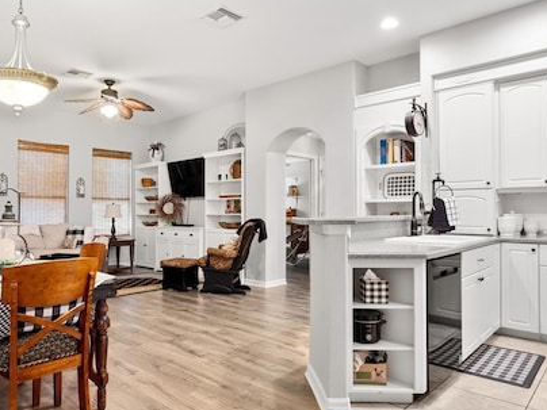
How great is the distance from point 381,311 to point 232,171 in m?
4.87

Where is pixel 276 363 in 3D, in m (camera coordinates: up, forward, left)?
(-1.21, 3.06, -0.02)

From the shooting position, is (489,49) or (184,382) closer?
(184,382)

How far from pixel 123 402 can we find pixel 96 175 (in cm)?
683

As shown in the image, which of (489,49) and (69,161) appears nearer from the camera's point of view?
(489,49)

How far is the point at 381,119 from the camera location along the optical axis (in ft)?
17.1

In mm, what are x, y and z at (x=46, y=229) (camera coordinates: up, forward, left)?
(-431, 6890, 4032)

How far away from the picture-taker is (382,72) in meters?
5.65

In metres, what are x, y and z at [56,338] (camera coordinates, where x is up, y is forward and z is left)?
(-0.68, 1.93, 1.10)

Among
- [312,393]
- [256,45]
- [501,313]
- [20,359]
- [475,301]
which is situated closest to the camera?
[20,359]

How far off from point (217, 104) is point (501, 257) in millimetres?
5323

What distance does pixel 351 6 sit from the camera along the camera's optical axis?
4.10m

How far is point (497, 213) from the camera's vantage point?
14.0 feet

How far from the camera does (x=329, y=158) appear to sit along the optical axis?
222 inches

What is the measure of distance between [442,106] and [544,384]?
2.83 meters

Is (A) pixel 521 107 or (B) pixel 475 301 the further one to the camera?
(A) pixel 521 107

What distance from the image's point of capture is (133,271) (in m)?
7.93

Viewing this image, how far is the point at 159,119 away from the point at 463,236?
6523 mm

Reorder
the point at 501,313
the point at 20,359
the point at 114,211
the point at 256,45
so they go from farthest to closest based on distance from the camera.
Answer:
the point at 114,211, the point at 256,45, the point at 501,313, the point at 20,359

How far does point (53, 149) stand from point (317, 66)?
5.23m

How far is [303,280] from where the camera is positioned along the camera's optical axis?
707 cm

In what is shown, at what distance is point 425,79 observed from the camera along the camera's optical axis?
4676 mm

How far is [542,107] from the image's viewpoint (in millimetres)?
4066
